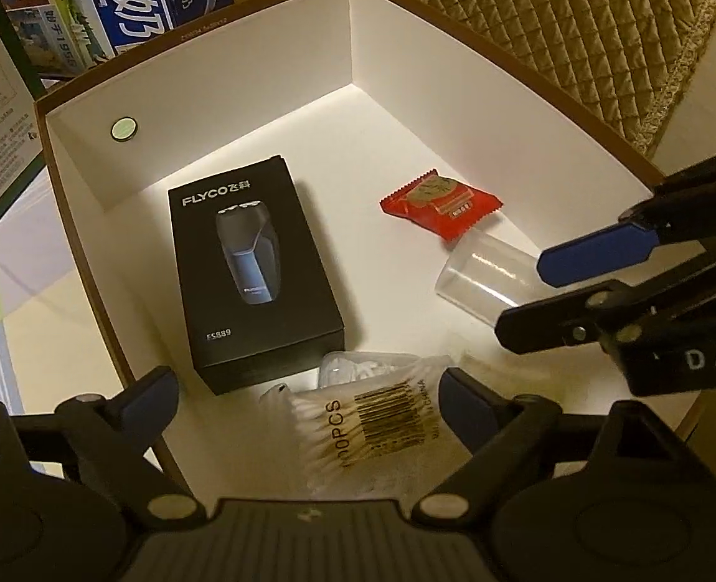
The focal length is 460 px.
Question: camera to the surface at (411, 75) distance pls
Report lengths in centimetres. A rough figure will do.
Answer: About 31 centimetres

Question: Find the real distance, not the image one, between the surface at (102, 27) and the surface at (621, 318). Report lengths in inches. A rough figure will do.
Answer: About 18 inches

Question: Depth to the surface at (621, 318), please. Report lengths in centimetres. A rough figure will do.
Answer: About 12 centimetres

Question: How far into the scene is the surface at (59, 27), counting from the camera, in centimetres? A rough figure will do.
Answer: About 34 centimetres

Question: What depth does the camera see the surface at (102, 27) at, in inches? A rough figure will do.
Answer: About 13 inches

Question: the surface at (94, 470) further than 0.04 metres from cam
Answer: Yep

